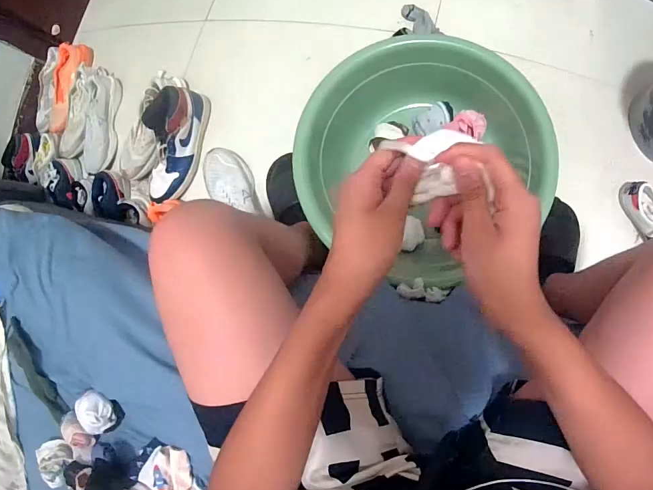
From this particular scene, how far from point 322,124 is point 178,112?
36.8cm

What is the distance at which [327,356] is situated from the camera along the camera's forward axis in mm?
327

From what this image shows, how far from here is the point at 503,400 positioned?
1.375ft

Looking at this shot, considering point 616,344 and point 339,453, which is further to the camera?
point 339,453

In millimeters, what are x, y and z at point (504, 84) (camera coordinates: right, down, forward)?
(307, -293, 649)

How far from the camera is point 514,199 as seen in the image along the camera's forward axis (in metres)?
0.264

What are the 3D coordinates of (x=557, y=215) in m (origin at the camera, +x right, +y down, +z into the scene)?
(0.453, -0.063, 0.723)

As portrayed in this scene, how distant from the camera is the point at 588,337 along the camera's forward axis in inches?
13.62

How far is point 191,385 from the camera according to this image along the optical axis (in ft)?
1.253

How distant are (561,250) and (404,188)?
1.867 feet

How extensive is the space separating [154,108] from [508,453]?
94.8 centimetres

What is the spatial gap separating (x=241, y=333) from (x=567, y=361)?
0.270 metres

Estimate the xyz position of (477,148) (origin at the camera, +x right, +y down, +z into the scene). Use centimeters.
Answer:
(10.6, -7.0, 27.5)

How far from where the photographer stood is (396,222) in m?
0.318

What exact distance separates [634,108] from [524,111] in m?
0.368

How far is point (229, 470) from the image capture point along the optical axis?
1.041 feet

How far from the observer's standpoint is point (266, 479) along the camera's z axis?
30.8 centimetres

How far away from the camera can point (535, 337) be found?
10.63 inches

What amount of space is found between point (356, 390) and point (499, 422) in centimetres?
16.5
